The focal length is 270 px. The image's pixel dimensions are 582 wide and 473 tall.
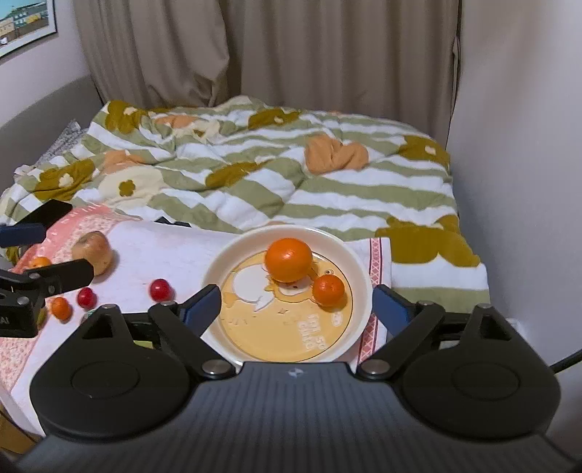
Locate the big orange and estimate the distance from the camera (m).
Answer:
(289, 259), 0.313 m

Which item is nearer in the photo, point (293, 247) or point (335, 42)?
point (293, 247)

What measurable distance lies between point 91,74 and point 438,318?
205.3cm

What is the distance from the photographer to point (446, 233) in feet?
1.637

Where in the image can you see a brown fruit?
[92, 253]

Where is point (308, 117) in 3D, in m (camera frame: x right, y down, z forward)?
(0.061, -0.458, 1.111)

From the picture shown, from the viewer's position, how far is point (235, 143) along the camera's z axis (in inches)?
39.52

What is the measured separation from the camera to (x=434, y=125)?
1.186 m

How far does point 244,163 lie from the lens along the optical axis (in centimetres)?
88.4

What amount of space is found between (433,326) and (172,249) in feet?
1.278

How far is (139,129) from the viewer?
1.002 metres

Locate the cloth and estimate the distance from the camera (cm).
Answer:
(174, 251), 38.4 cm

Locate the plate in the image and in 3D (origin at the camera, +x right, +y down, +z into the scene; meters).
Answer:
(358, 269), at (0.076, 0.053, 0.314)

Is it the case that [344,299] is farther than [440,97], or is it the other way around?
[440,97]

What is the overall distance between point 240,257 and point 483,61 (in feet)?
3.397

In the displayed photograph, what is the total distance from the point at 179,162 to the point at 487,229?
111.8 cm

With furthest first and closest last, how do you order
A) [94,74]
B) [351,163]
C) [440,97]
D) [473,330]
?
[94,74] → [440,97] → [351,163] → [473,330]

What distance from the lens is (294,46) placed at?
1129 millimetres

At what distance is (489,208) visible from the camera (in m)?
0.725

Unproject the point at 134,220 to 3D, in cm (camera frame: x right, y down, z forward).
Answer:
(-31.2, -0.7, 46.7)

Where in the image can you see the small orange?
(328, 289)

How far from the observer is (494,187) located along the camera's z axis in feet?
2.275
